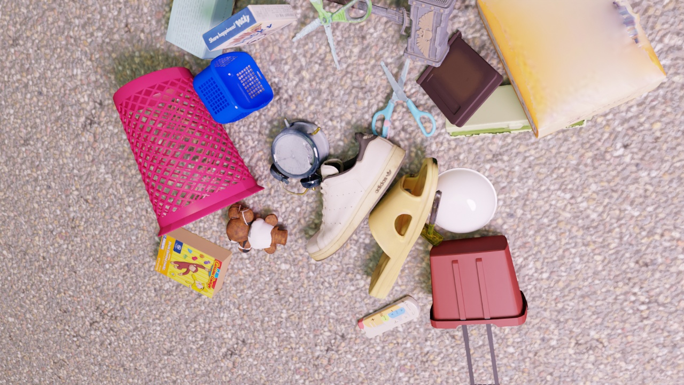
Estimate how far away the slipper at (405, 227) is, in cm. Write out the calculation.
Opposite edges: (436, 160), (369, 289)
Physical span parallel to the image plane ≈ 22.8 cm
Span in the image = √((436 − 369)² + (289 − 160)²) = 145 px
Focal length ≈ 490 px
Distance = focal length × physical span / span in the image = 490 × 22.8 / 145 = 77.0 cm
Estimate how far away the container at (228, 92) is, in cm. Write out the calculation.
Opposite edges: (214, 58), (250, 114)
Physical span parallel to the image plane ≈ 10.2 cm
Span in the image = √((250 − 214)² + (114 − 58)²) = 67 px
Distance = focal length × physical span / span in the image = 490 × 10.2 / 67 = 74.6 cm
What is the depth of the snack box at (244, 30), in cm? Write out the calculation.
Opposite edges: (208, 47), (289, 4)
Physical span parallel to the image plane ≈ 13.0 cm
Span in the image = √((289 − 208)² + (47 − 4)²) = 92 px
Distance = focal length × physical span / span in the image = 490 × 13.0 / 92 = 69.2 cm
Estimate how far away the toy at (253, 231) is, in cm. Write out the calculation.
Opposite edges: (226, 230), (287, 230)
Physical span parallel to the image plane ≈ 10.8 cm
Span in the image = 287 − 226 = 61 px
Distance = focal length × physical span / span in the image = 490 × 10.8 / 61 = 86.8 cm
